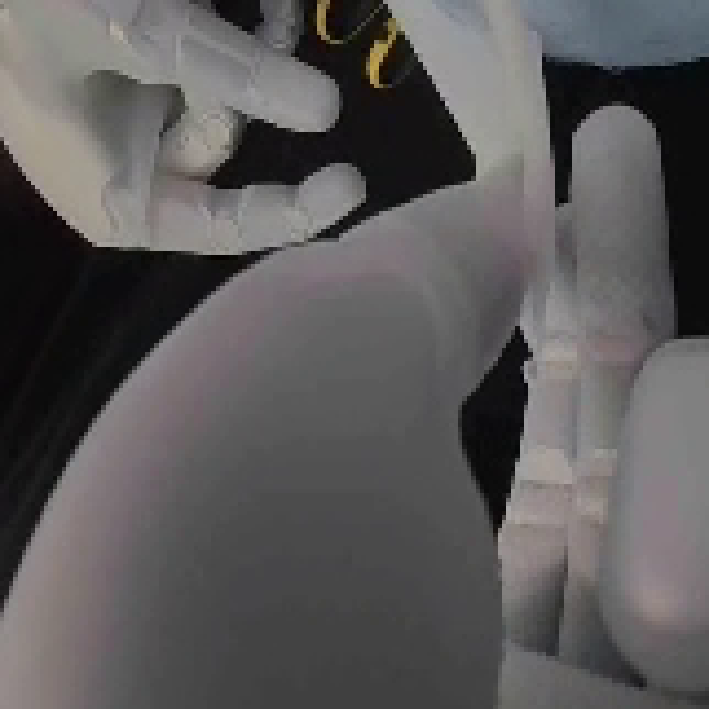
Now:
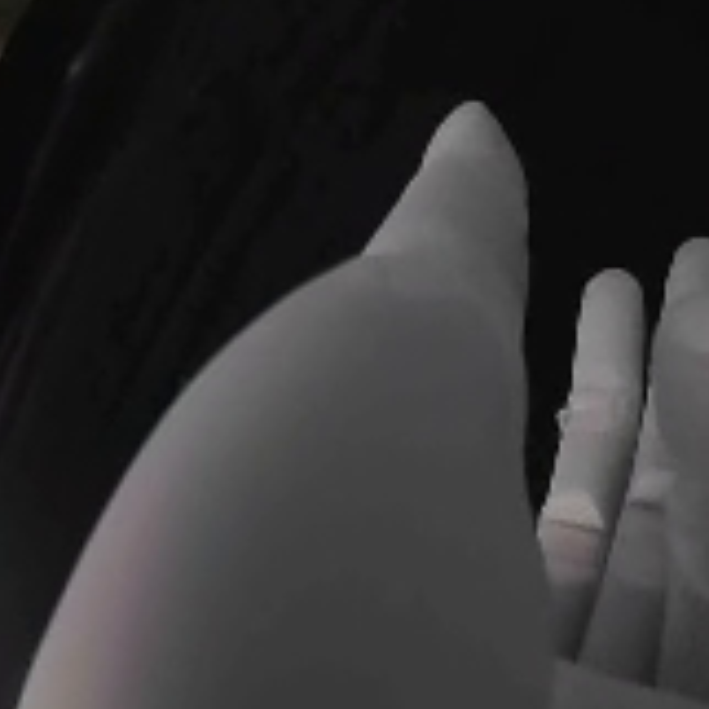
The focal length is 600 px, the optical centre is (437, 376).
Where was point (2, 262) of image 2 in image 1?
[48, 348]
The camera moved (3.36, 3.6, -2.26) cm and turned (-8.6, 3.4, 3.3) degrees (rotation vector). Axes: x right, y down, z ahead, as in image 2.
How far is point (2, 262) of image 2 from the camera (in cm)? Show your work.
Same point in image 1: (48, 348)
Lens distortion: too large to triangulate
Estimated depth: about 112.5 cm
